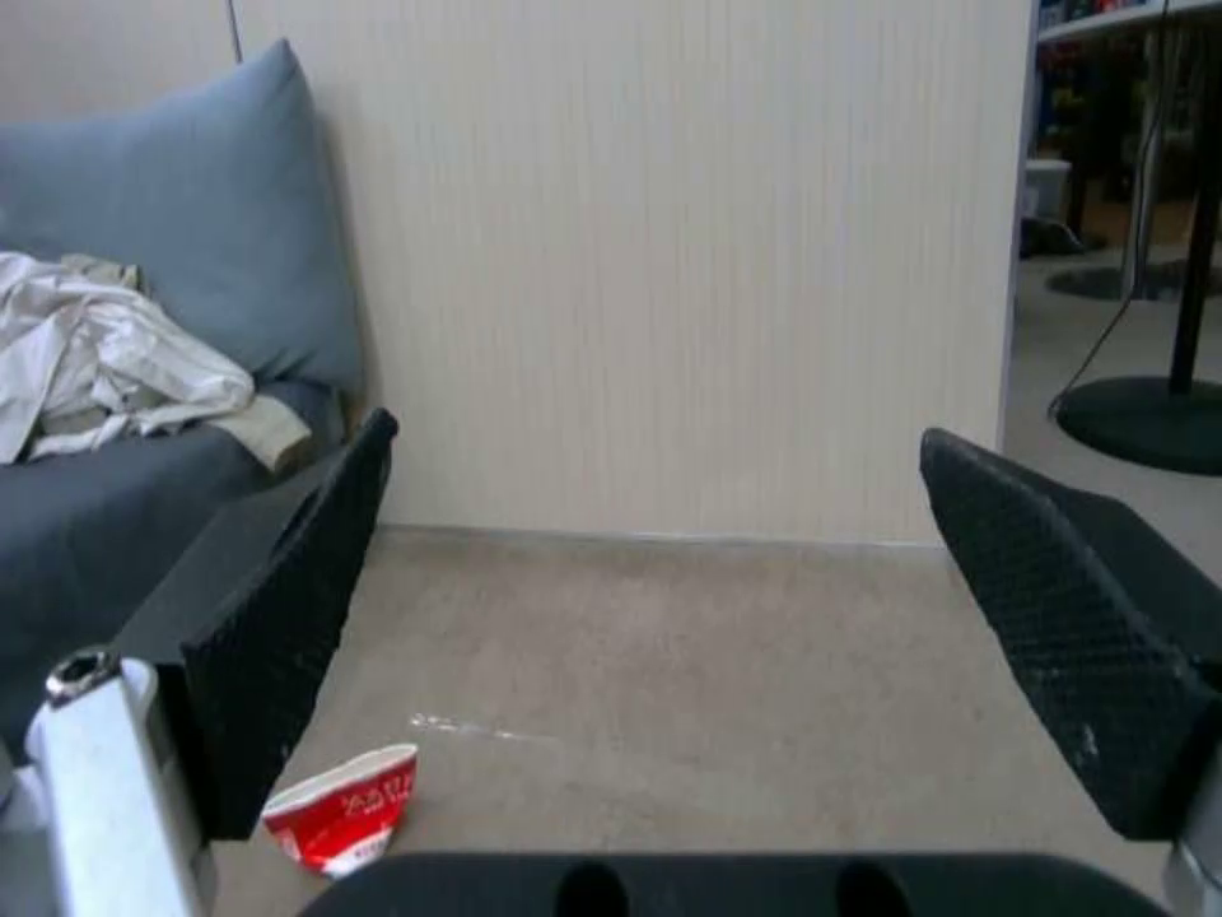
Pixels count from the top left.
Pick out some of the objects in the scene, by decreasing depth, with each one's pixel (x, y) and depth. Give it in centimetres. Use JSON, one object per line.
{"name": "dark gray sofa", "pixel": [220, 194], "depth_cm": 102.3}
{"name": "blue-gray pillow", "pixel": [220, 191], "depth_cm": 102.1}
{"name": "white crumpled cloth", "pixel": [85, 364], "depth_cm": 93.5}
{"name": "red paper cup", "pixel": [339, 820], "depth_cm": 66.1}

